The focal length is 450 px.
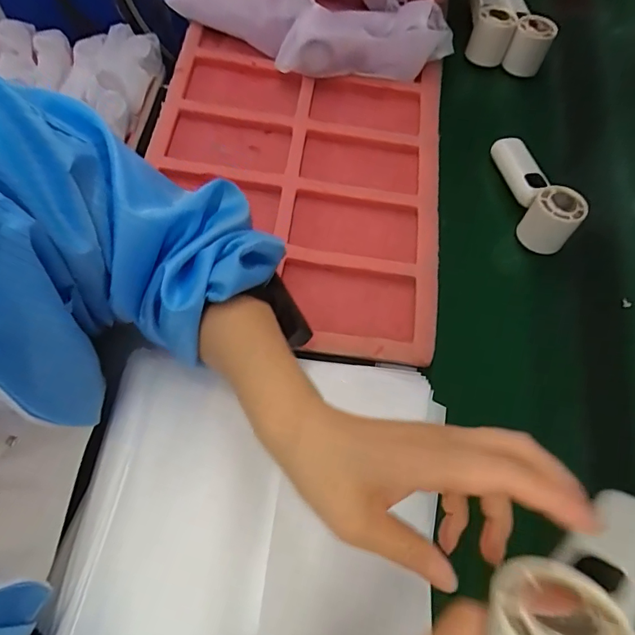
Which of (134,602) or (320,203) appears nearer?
(134,602)

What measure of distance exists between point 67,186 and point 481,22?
2.006 ft

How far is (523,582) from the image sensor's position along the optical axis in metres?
0.20

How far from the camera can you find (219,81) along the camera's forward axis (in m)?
0.55

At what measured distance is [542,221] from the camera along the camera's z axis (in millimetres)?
486

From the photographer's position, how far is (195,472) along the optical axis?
0.37 meters

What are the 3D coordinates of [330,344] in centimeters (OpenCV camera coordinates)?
(1.2, 2.6, 43.1)

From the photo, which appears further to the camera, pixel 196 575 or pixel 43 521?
pixel 196 575

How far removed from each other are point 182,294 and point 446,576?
22.3 centimetres

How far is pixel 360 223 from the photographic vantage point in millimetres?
511

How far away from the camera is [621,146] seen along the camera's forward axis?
81.0 centimetres

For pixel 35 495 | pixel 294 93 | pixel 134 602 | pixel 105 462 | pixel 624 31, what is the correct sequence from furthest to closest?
pixel 624 31
pixel 294 93
pixel 105 462
pixel 134 602
pixel 35 495

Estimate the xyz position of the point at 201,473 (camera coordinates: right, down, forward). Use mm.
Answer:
(-97, 129, 370)

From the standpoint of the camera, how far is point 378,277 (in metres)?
0.47

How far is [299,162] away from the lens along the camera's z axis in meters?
0.52

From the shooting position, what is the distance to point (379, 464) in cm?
22.2

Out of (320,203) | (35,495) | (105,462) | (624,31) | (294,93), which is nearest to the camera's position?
(35,495)

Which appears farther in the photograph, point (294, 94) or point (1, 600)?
point (294, 94)

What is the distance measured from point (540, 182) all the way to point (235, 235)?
0.39 meters

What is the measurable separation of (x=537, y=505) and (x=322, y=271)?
0.31m

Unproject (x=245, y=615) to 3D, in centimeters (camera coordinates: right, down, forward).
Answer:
(-5.2, 21.5, 32.2)

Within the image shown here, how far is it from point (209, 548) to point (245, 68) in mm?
541

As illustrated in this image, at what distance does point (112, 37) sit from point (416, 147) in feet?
2.47
